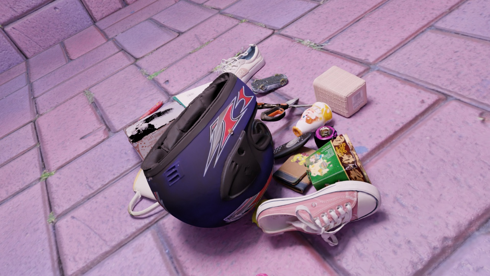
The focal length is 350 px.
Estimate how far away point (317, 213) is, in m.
0.615
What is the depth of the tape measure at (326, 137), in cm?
86.2
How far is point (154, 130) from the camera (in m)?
0.976
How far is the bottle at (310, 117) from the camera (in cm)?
90.3
